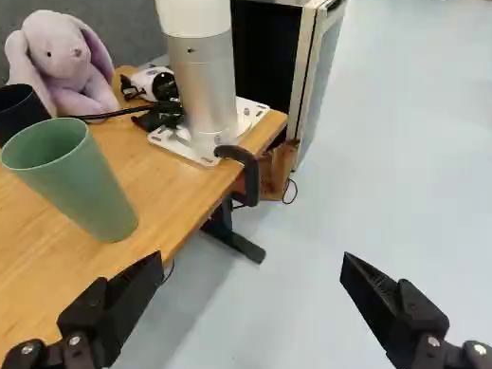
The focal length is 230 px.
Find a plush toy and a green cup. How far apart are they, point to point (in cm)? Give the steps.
Plush toy: at (60, 62), depth ~ 44.5 cm
Green cup: at (84, 187), depth ~ 26.2 cm
Offset across the image ~ 32.7 cm
Depth offset = 44.5 - 26.2 = 18.3 cm
Straight-line distance = sqrt(offset across the image**2 + depth offset**2) = sqrt(32.7**2 + 18.3**2) = 37.5 cm
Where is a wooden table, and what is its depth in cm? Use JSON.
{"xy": [13, 266], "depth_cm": 33.3}
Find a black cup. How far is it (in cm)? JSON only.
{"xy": [9, 114], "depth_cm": 29.0}
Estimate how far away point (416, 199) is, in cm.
132.3
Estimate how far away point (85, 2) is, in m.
0.629
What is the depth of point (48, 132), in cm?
27.5
